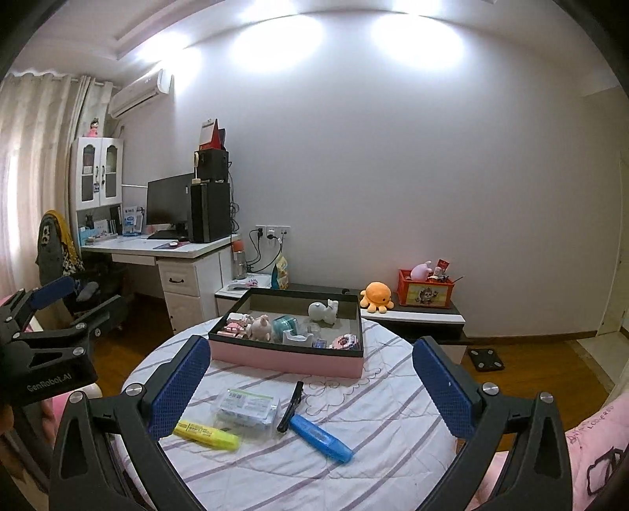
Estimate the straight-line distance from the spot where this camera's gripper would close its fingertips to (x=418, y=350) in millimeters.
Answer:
58

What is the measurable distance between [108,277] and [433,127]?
2.600 metres

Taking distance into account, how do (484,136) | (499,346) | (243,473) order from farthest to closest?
(499,346) > (484,136) > (243,473)

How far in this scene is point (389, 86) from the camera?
1168 mm

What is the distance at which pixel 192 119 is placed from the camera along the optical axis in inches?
58.49

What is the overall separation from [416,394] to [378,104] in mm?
1558

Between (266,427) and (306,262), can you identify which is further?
(306,262)

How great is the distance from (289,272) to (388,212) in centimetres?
76.2

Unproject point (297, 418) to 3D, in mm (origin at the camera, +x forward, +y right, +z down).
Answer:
(286, -16, 203)

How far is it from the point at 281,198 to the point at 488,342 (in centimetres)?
189.1

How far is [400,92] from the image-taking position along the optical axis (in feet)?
3.825

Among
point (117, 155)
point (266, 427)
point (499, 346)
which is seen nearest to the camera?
point (266, 427)

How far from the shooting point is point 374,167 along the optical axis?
135.3cm

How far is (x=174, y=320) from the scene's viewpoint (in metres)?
1.333

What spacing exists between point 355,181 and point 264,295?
107.2 cm

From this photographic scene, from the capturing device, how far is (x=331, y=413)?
0.305 metres

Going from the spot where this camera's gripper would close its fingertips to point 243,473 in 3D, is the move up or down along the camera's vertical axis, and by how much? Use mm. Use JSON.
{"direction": "down", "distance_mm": 200}

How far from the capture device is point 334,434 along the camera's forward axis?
26.7 cm

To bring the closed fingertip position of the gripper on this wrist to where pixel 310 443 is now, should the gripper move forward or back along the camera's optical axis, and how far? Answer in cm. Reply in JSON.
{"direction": "forward", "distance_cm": 12.4}

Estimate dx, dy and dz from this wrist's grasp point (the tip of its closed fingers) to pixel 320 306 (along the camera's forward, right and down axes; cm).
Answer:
(41.8, 2.4, 4.6)

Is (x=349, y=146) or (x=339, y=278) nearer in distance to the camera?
(x=349, y=146)

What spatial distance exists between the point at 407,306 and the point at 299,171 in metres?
1.054

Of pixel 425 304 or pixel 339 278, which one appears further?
pixel 339 278

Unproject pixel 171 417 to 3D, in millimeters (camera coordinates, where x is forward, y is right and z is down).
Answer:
(65, -50, 53)

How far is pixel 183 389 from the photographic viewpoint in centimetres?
7.7

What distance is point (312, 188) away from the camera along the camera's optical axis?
1.468 meters

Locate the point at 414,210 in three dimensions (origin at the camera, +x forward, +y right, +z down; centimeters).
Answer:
(137.3, 65.4, -36.6)
